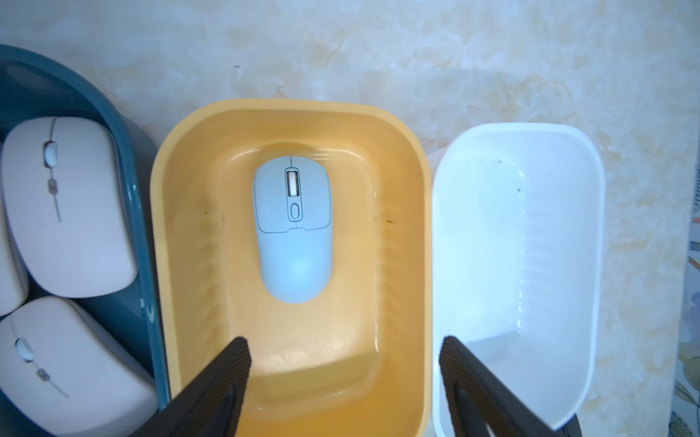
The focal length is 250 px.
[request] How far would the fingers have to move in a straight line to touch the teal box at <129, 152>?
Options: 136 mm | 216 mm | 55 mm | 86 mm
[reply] 136 mm
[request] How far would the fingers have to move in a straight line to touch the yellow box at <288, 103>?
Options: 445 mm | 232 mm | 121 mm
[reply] 121 mm
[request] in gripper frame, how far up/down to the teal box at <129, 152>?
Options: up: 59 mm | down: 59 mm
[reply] up: 59 mm
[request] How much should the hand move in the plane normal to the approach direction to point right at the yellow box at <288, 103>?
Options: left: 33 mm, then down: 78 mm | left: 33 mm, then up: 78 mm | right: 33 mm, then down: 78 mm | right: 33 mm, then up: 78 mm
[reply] left: 33 mm, then up: 78 mm
